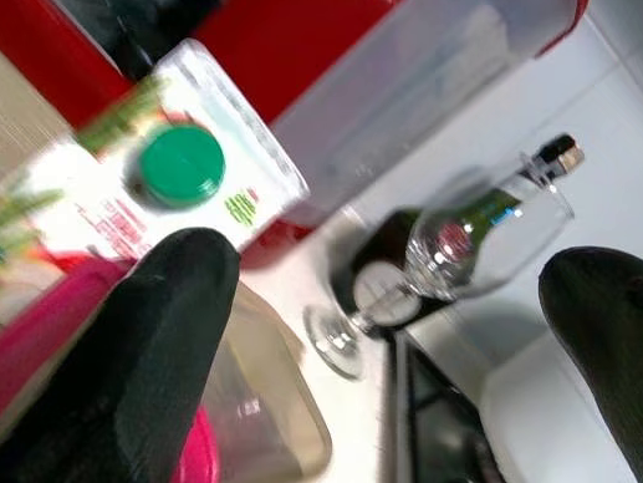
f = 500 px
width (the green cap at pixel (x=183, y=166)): 2.7 cm
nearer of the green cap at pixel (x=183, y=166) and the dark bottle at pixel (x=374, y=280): The green cap
